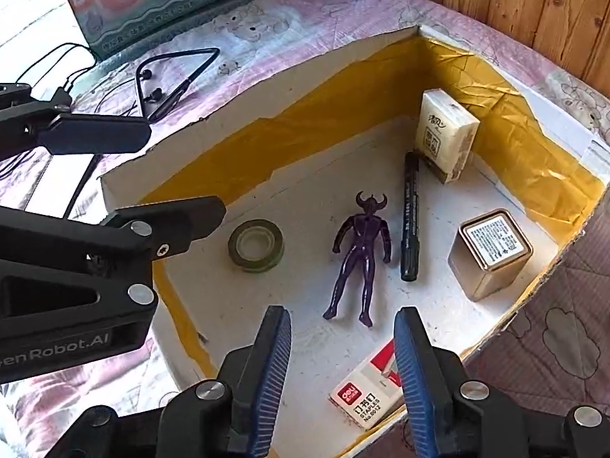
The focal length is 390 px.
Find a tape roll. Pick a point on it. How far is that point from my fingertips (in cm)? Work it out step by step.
Where the fingertips would meet: pixel (344, 323), depth ≈ 12.9 cm
Tape roll: pixel (255, 243), depth ≈ 32.7 cm
Forward = object depth - fingertip depth = 32.7 - 12.9 = 19.8 cm
Right of the fingertips ≈ -7.5 cm
Down from the fingertips ≈ -1.4 cm
Distance = sqrt(forward^2 + right^2 + down^2) = sqrt(19.8^2 + (-7.5)^2 + (-1.4)^2) = 21.2 cm
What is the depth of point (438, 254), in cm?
32.2
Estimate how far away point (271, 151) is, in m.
0.325
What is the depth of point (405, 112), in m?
0.403
